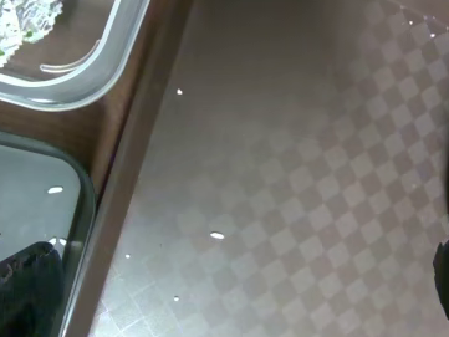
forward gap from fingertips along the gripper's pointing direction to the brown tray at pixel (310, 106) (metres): 0.136
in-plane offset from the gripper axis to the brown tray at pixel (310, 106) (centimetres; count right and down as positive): [+3.7, +2.0]
